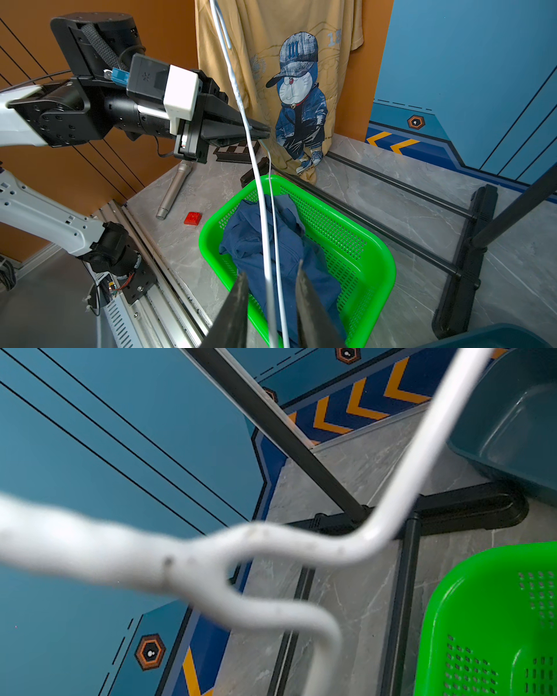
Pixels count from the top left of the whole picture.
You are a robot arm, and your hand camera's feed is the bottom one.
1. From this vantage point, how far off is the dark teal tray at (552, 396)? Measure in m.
Roughly 0.513 m from the viewpoint.
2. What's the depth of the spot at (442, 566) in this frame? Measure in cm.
That's 50.9 cm.
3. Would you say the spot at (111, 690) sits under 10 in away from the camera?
No
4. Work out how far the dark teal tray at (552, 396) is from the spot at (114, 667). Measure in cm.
The distance is about 64.1 cm.
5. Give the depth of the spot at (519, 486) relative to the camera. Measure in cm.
It's roughly 45.5 cm from the lens.
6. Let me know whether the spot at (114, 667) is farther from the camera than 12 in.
Yes
